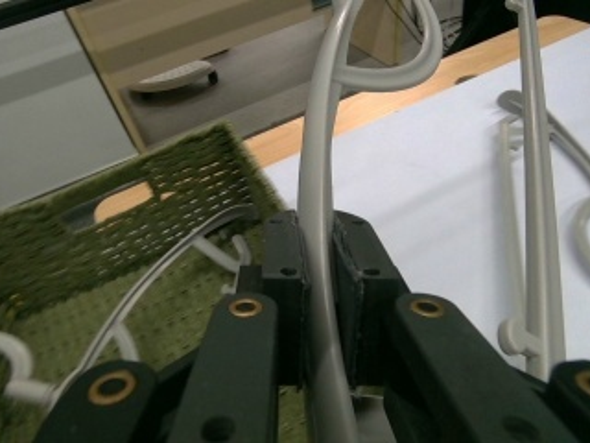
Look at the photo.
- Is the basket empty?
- No, something is in it.
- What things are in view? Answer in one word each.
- Gripper, hangers, basket, table, floor
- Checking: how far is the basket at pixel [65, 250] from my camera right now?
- 34.4 cm.
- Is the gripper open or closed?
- Closed on an object.
